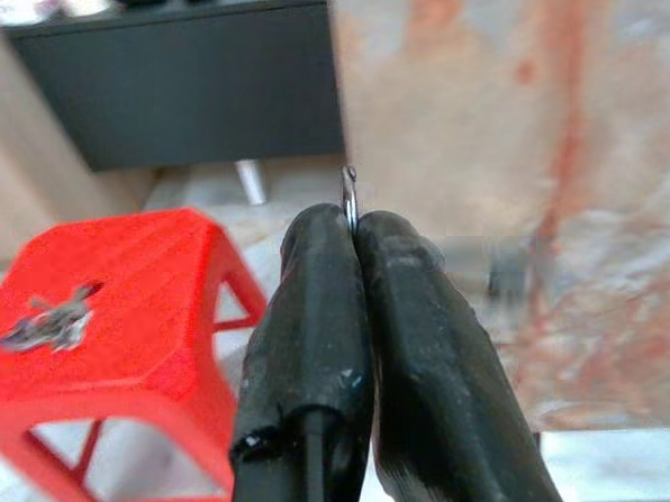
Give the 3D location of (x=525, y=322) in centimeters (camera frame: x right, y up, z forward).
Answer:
(14.6, -5.5, 34.6)

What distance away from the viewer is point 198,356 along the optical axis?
0.48 m

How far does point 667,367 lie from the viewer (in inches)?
14.85

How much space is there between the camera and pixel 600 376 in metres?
0.39

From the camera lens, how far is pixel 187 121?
92.6cm

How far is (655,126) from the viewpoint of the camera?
0.25 metres

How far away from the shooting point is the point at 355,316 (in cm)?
6.0

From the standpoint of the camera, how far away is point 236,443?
62mm

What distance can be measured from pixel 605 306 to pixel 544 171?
0.14m

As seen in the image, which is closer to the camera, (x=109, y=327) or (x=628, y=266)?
(x=628, y=266)

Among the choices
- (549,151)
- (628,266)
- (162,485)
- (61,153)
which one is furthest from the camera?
(61,153)

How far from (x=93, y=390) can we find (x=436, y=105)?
408 millimetres

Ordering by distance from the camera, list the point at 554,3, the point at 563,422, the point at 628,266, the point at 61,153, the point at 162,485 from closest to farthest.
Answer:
the point at 554,3
the point at 628,266
the point at 563,422
the point at 162,485
the point at 61,153

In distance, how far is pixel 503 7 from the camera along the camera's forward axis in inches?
8.48

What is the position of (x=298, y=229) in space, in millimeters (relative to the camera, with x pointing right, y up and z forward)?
(-7, 4, 81)

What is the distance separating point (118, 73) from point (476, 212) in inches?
33.18

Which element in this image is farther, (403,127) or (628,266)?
(628,266)

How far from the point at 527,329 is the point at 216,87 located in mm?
755

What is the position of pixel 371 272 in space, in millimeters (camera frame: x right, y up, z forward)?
(6, -3, 71)

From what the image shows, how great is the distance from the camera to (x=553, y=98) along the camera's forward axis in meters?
0.24

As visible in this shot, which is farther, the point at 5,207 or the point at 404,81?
the point at 5,207

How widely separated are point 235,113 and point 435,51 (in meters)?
0.75

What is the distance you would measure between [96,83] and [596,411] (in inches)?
38.65
